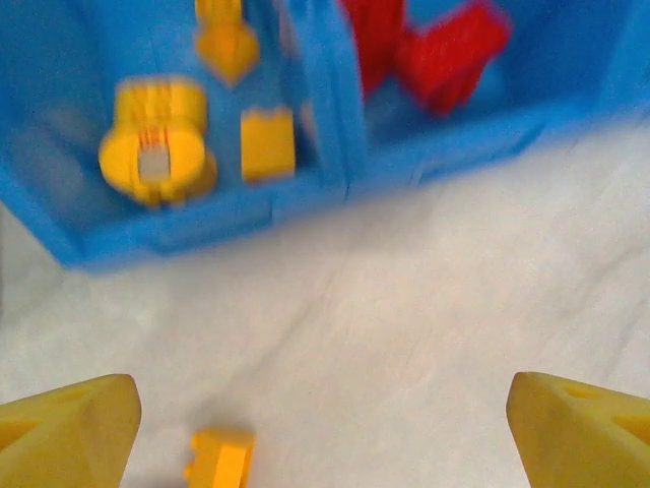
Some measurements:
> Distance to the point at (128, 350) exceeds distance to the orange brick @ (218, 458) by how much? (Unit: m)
0.045
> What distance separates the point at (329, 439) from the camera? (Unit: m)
0.231
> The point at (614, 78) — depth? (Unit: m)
0.203
